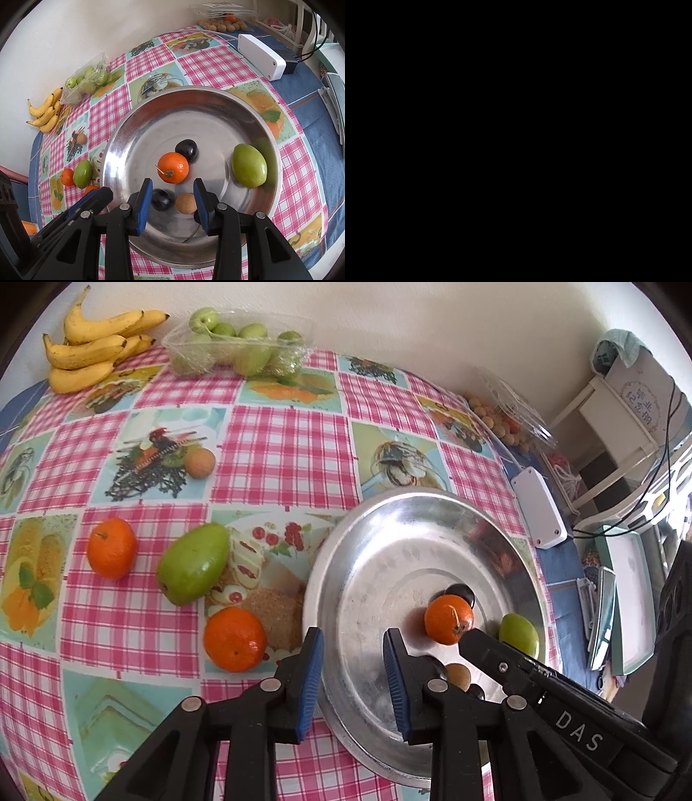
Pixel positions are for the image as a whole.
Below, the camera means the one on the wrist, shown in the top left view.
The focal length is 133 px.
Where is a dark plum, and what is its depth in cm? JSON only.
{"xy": [186, 149], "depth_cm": 15.7}
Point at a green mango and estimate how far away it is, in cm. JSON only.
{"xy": [249, 165], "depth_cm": 11.8}
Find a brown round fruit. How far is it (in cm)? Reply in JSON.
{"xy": [185, 202], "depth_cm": 13.9}
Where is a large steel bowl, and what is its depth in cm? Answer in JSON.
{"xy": [216, 103], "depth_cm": 16.6}
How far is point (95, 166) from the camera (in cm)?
22.7
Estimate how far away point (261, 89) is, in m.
0.169
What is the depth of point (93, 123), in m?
0.268
